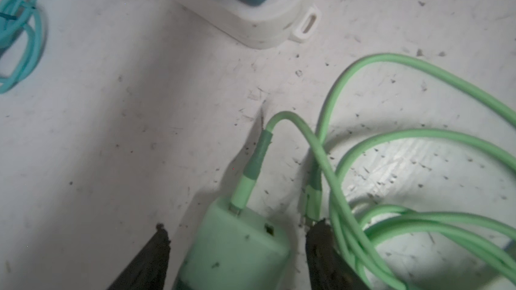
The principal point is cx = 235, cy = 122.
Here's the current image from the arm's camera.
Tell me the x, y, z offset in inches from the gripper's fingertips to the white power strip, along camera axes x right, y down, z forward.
0.5, -3.7, 0.0

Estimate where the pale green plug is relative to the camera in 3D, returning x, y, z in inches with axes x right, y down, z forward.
0.0, 2.1, 3.3

